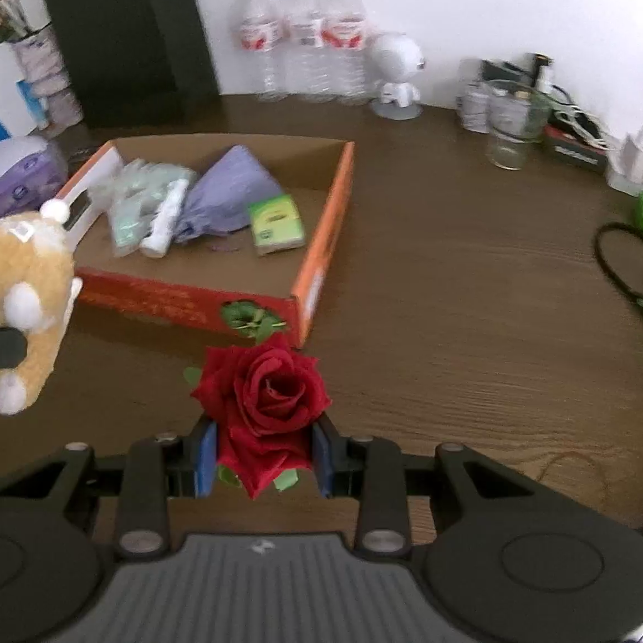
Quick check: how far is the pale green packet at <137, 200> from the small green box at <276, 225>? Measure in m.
0.169 metres
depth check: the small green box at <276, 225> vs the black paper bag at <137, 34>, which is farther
the black paper bag
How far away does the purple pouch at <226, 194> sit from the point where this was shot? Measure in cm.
44.2 centimetres
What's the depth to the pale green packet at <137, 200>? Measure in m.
0.454 metres
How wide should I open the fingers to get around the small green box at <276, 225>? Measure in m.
0.053 metres
